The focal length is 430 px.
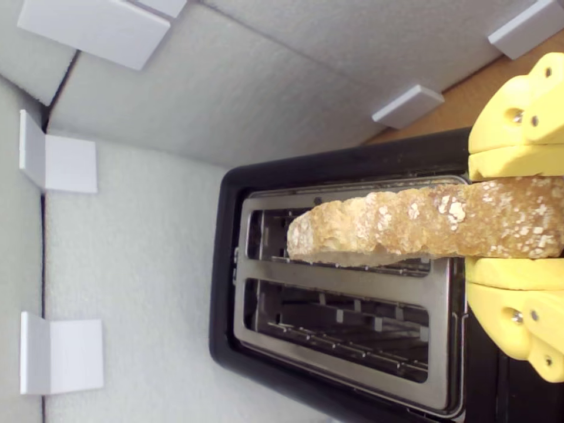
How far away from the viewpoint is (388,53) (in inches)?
22.08

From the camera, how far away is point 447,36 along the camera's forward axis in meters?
0.555

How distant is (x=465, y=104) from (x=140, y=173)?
46.2 cm

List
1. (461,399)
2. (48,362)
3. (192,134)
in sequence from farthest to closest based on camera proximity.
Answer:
1. (192,134)
2. (48,362)
3. (461,399)

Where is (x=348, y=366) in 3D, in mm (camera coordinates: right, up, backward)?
(57, -132, -382)

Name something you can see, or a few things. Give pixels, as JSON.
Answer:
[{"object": "silver top plate", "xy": [341, 272]}, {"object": "slice", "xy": [429, 226]}]

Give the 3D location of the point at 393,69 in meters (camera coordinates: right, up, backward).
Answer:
(0.141, 0.181, -0.589)

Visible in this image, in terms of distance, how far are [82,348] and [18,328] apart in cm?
7.6

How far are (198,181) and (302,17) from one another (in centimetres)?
29.0

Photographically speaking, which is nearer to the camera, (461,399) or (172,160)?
(461,399)

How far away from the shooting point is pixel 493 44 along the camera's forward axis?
57.5 cm

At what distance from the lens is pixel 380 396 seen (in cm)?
36.3

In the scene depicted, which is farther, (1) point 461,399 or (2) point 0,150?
(2) point 0,150

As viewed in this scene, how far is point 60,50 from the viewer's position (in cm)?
45.3

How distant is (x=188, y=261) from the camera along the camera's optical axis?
612 mm

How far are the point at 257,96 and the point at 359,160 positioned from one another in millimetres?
226

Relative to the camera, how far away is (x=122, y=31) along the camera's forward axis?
1.442 feet

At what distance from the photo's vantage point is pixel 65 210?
0.526m
